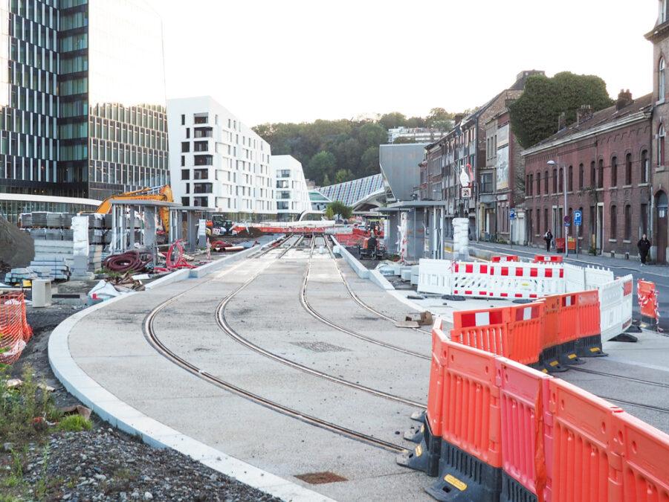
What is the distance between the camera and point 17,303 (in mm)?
15020

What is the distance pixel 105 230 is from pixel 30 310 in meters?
28.0

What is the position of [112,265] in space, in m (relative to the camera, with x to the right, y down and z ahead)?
(-9.12, 0.61, 32.69)

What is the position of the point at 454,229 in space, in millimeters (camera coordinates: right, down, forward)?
(4597, -826, 30118)

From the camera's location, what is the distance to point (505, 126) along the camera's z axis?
239ft

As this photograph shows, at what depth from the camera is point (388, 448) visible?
724 centimetres

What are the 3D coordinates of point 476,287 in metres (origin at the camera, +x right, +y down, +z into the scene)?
(4.17, 1.07, 23.13)

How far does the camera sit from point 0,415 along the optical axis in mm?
7593

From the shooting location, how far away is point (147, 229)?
37.0 meters

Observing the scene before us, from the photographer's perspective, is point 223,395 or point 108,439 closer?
point 108,439

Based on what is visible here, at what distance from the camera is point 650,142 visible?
42668 mm

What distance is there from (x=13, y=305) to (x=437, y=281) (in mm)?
12816

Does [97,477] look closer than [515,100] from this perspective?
Yes

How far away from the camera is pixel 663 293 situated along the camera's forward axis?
25.0 metres

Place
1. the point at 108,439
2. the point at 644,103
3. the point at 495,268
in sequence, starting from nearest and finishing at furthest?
the point at 108,439 < the point at 495,268 < the point at 644,103

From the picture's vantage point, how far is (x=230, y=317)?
17794mm

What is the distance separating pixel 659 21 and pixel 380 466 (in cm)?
4120

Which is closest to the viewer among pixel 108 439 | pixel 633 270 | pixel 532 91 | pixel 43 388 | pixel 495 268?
pixel 108 439

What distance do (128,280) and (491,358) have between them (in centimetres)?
2104

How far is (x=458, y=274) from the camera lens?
2329 cm

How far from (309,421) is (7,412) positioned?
3032 mm

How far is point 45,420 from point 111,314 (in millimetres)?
10495

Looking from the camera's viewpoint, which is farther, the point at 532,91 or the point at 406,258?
the point at 532,91
